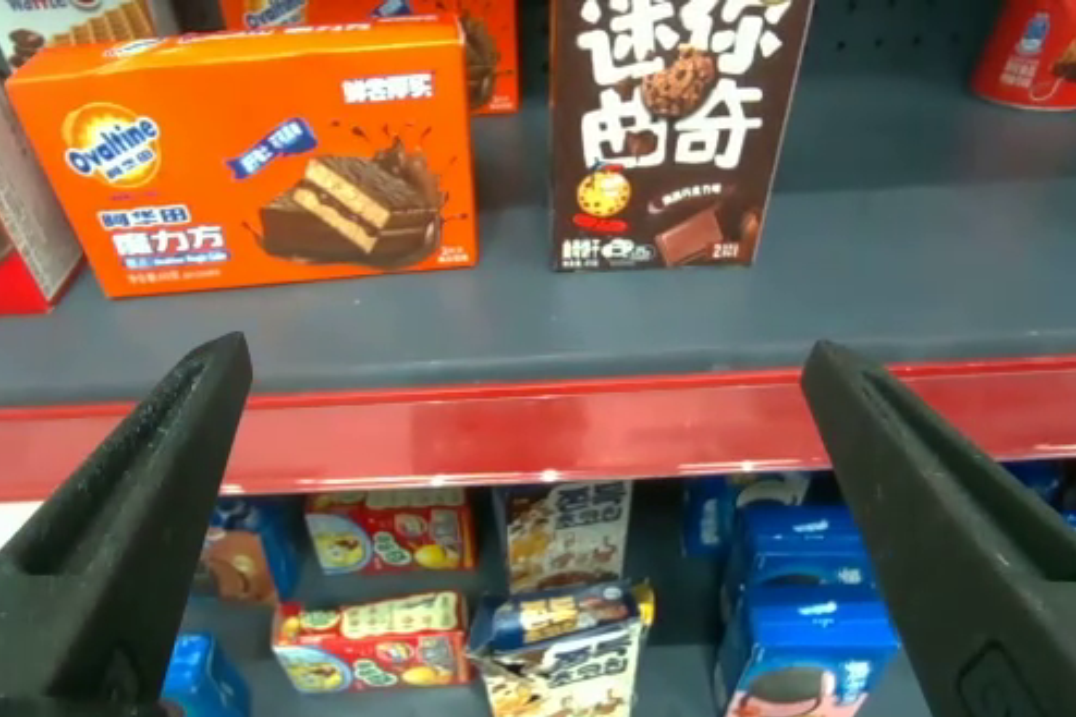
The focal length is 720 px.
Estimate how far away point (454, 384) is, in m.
0.28
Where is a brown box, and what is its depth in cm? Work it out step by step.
Position in the image: (682, 120)
Edges: (552, 136), (783, 136)
Apparent size = 783 - 552 = 231 px
Real size ~ 9.1 cm
Depth = focal length * real size / apparent size = 720 * 9.1 / 231 = 28.4 cm
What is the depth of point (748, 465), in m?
0.28
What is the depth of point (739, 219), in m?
0.30
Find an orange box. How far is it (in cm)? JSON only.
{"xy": [245, 149], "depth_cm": 28.7}
